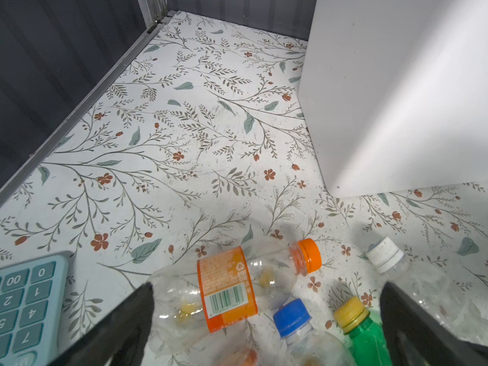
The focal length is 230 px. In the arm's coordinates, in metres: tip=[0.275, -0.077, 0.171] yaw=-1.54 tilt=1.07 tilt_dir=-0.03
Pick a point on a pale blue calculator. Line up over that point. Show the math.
Pale blue calculator: at (0, 308)
Where the gripper would land: (250, 317)
Offset right in the image: about -0.216 m
Offset up in the image: about 0.010 m
Image right, in the arm's axes = (cos(yaw), sin(yaw)) = (cos(-1.54), sin(-1.54)) = (0.031, -1.000)
Image up, in the arm's axes = (-sin(yaw), cos(yaw)) = (1.000, 0.031)
Move = offset right * image right + offset up * image up = -0.216 * (0.031, -1.000) + 0.010 * (1.000, 0.031) = (0.003, 0.216) m
New position = tip + move = (0.275, -0.077) + (0.003, 0.216) = (0.278, 0.139) m
Distance to move = sqrt(0.003^2 + 0.216^2) = 0.216 m
Lined up before moving (within 0.02 m)? 0.216 >= 0.02, so no
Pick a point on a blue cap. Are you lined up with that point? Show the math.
Blue cap: at (291, 318)
Where the gripper would land: (250, 317)
Offset right in the image: about 0.035 m
Offset up in the image: about 0.000 m
Image right, in the arm's axes = (cos(yaw), sin(yaw)) = (cos(-1.54), sin(-1.54)) = (0.031, -1.000)
Image up, in the arm's axes = (-sin(yaw), cos(yaw)) = (1.000, 0.031)
Move = offset right * image right + offset up * image up = 0.035 * (0.031, -1.000) + 0.000 * (1.000, 0.031) = (0.001, -0.035) m
New position = tip + move = (0.275, -0.077) + (0.001, -0.035) = (0.276, -0.112) m
Distance to move = sqrt(0.001^2 + (-0.035)^2) = 0.035 m
Lined up (within 0.02 m)? 0.035 >= 0.02, so no
